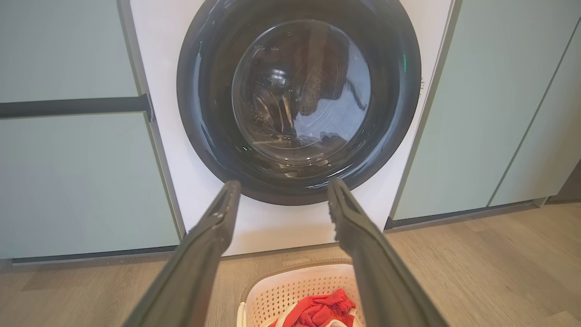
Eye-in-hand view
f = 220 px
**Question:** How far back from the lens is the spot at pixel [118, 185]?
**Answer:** about 49.2 cm

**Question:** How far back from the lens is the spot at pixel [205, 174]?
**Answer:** about 50.7 cm

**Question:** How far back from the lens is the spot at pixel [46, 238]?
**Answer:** about 52.2 cm

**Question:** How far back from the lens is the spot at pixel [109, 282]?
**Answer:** about 59.5 cm

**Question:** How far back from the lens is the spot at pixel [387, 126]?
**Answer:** about 49.7 cm

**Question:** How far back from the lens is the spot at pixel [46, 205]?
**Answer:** about 48.2 cm

